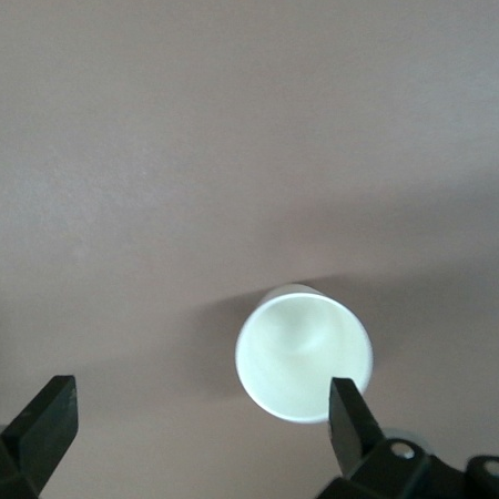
Along the approach direction, how far is the cup seen at (303,354) past the fingertips? No need to be exact.
Answer: 6 inches
Is the target, the cup seen at (303,354), left or right of where the fingers are?
Answer: Right
